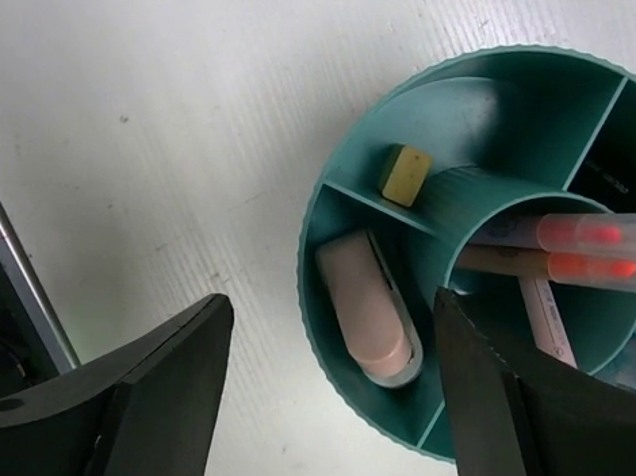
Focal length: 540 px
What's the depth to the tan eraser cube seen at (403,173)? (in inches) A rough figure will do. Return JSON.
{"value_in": 8}
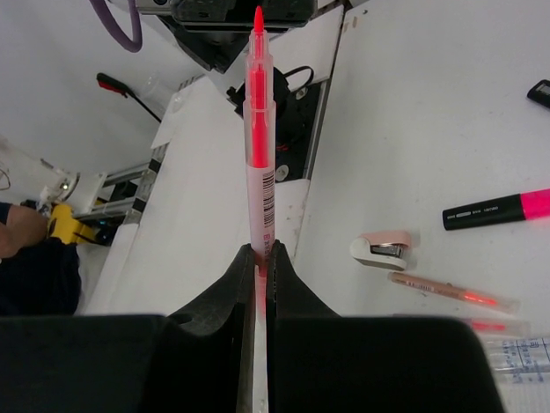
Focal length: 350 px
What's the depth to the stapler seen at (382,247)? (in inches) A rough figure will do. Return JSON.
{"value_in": 15}
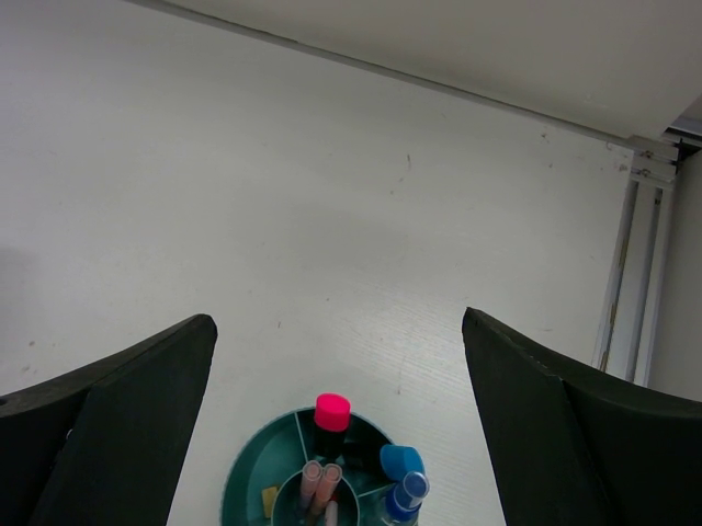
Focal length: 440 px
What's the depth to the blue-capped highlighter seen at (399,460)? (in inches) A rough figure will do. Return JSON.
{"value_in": 12}
